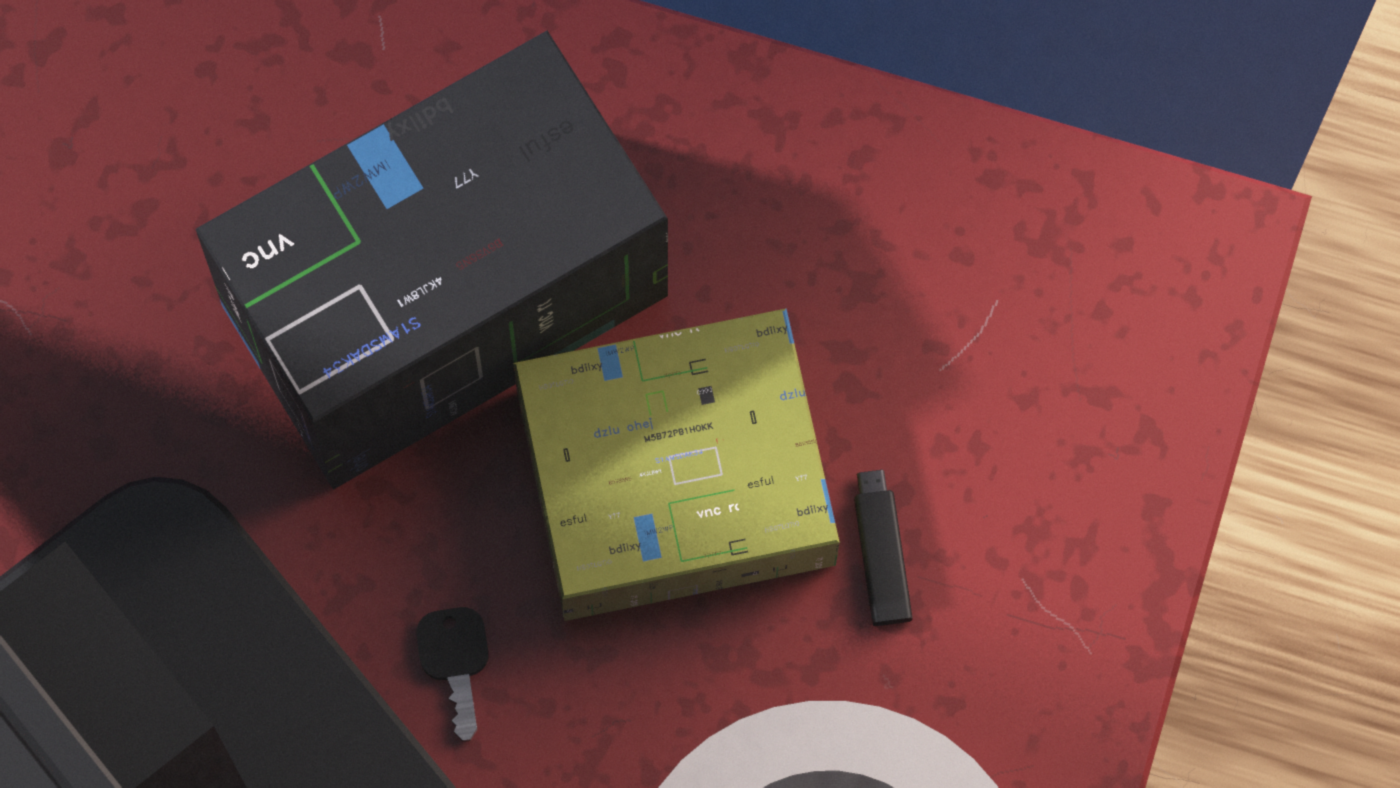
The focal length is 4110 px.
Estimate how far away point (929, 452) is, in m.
1.227
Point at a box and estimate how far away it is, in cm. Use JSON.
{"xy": [439, 258], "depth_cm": 116.3}
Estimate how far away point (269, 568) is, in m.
1.205
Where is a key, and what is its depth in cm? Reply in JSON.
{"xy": [454, 658], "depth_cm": 120.4}
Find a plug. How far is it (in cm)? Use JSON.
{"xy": [882, 550], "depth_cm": 121.2}
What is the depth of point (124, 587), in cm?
120.3
